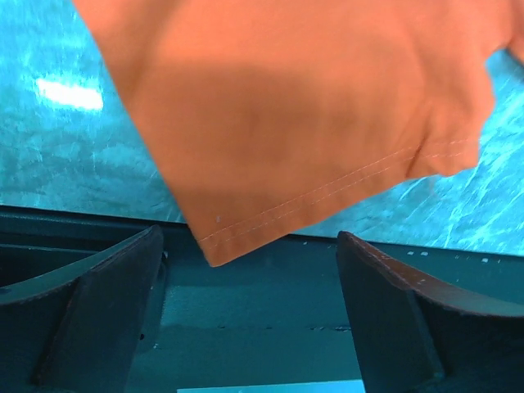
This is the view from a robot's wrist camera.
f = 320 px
[request] Straight-line distance, gripper fingertips to the orange cloth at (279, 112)? (Unit: millimeters)
[reply] 59 mm
